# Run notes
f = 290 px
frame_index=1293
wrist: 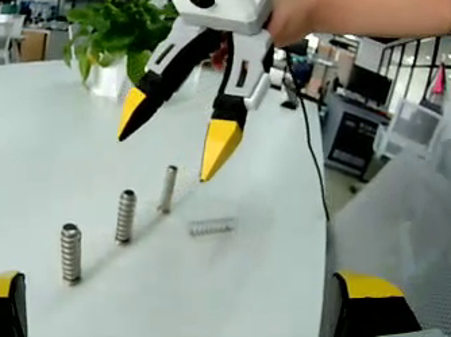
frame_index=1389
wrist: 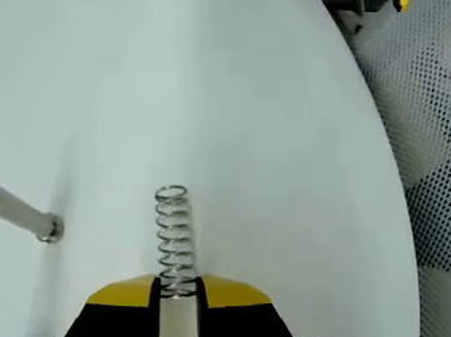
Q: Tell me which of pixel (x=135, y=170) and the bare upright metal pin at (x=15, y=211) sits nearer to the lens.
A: bare upright metal pin at (x=15, y=211)
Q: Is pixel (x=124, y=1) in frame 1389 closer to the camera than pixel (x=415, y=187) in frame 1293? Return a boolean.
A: true
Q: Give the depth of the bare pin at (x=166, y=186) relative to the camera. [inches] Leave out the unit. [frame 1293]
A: 12.3
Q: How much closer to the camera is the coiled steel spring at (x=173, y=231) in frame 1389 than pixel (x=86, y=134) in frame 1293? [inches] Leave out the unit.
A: 13.0
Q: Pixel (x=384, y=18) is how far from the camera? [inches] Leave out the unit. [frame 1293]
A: 9.4
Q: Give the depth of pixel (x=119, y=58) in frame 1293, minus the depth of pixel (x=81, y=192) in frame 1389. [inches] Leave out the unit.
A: 20.1
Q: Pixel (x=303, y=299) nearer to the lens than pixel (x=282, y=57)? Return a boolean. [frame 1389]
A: true
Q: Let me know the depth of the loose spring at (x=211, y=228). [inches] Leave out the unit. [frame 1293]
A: 12.7
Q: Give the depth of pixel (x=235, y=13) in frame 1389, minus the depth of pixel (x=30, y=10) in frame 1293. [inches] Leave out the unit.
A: -167.3
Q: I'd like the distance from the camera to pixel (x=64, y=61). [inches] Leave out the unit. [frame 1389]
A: 6.9
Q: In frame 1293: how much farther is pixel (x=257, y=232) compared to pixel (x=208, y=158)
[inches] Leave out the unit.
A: 5.5
